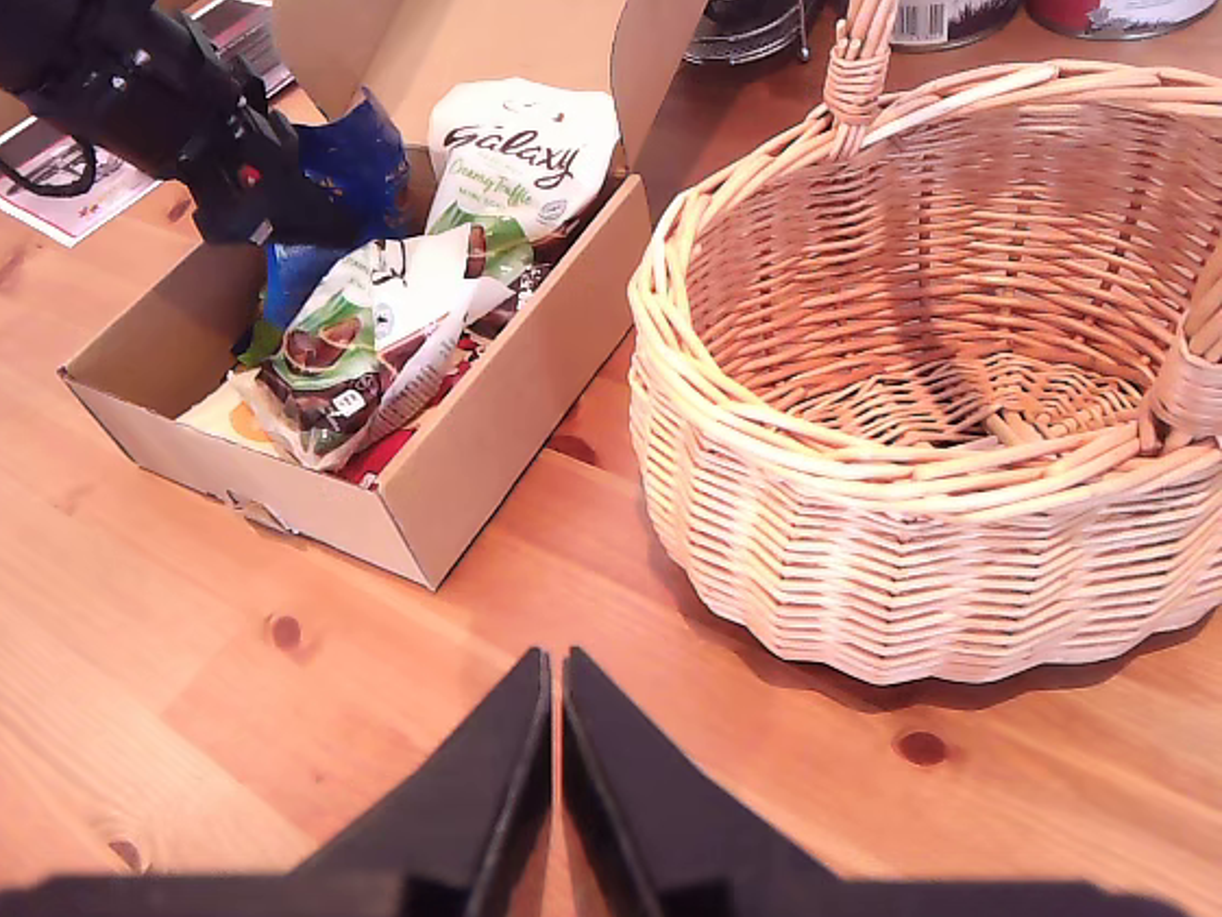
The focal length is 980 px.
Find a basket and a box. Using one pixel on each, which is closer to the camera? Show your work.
Basket: pixel (929, 373), depth ~ 40.4 cm
Box: pixel (406, 20), depth ~ 55.0 cm
Depths: 40.4 < 55.0
Closer to the camera: basket
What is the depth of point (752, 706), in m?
0.340
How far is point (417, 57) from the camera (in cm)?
53.6
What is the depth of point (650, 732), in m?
0.104
